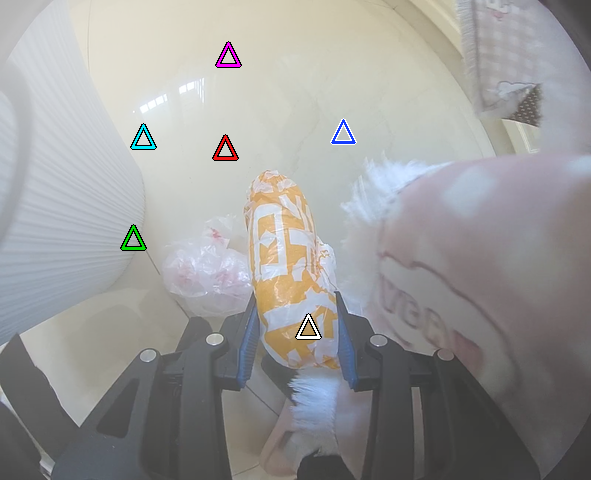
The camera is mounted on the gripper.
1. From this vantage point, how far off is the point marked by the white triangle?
92 mm
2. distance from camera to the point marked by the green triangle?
146 mm
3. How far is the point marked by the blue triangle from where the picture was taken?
246 mm
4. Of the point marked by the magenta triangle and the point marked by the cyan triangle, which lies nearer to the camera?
The point marked by the cyan triangle
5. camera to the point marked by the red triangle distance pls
194 mm
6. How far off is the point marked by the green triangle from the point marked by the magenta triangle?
242 mm
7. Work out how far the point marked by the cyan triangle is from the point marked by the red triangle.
85 mm
